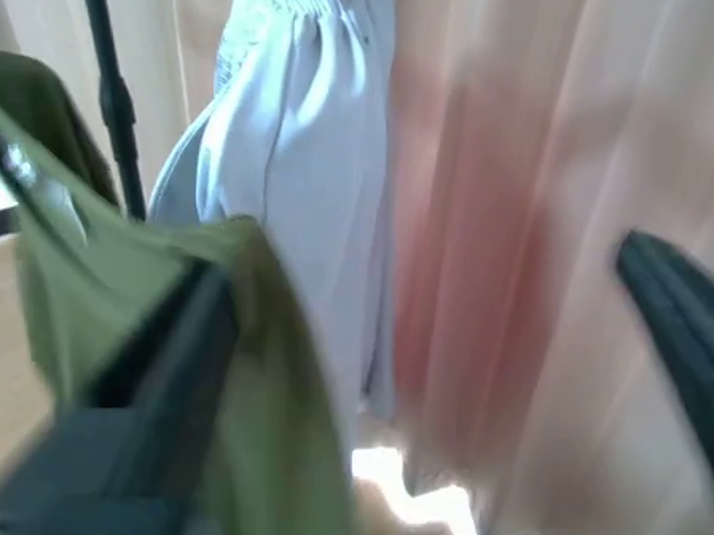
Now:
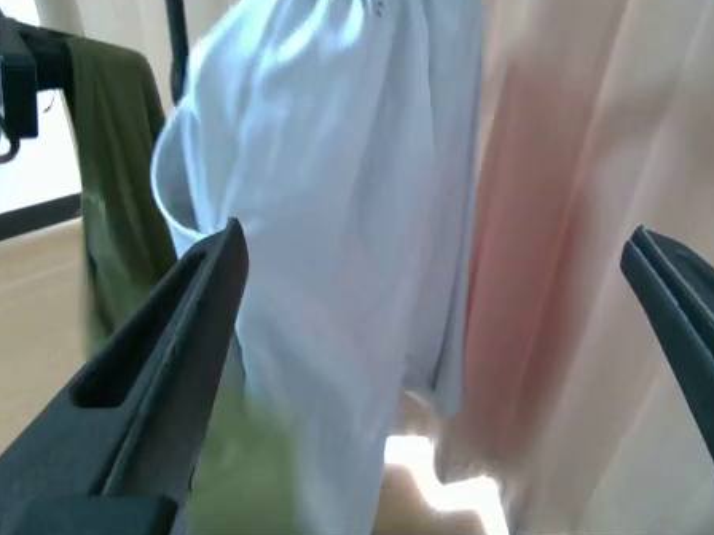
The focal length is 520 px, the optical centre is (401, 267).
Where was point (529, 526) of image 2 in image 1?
[500, 534]
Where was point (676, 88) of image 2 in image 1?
[633, 99]
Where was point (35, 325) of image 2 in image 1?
out of view
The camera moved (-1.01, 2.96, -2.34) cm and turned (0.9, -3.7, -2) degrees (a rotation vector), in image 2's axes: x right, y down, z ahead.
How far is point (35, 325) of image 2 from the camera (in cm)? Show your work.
Match in image 1: out of view, so can't triangulate
Depth by eye ≈ 125.5 cm
